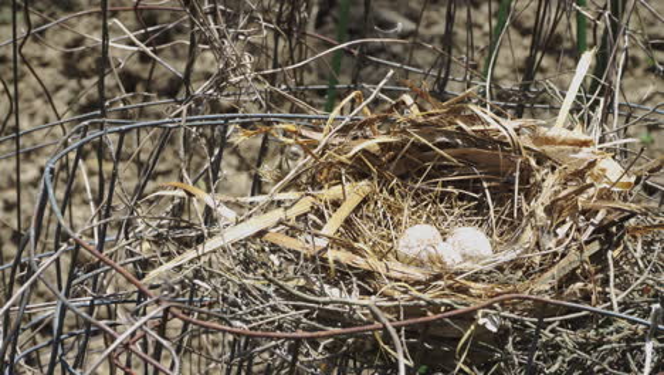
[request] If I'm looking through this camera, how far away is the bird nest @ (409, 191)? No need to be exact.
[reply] 60cm
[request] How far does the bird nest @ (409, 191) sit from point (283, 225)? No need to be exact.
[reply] 8cm
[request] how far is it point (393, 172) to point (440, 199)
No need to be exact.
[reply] 3cm
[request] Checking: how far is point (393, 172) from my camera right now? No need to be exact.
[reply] 59cm
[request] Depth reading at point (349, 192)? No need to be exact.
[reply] 57cm
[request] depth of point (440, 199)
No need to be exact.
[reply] 61cm
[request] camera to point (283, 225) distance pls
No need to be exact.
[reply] 53cm
